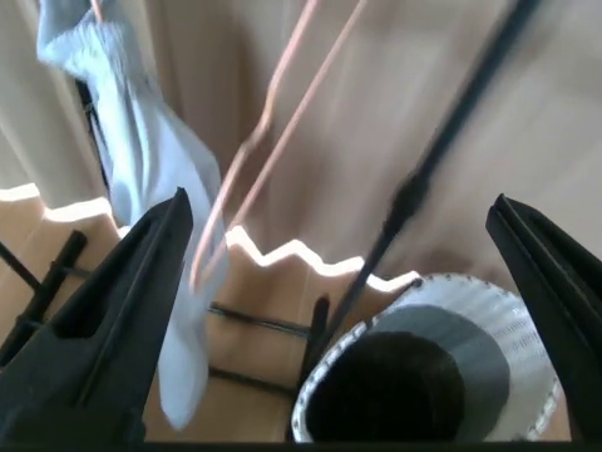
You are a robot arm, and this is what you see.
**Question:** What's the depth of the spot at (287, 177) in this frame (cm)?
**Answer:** 95.2 centimetres.

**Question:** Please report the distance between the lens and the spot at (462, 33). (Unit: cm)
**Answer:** 60.6 centimetres.

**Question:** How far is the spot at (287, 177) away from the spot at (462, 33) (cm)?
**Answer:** 47.7 centimetres.

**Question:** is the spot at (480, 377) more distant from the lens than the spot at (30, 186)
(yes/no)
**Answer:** No.

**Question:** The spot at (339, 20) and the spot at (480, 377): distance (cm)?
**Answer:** 82.0 centimetres.

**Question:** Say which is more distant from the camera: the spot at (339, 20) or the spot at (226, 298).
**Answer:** The spot at (226, 298).

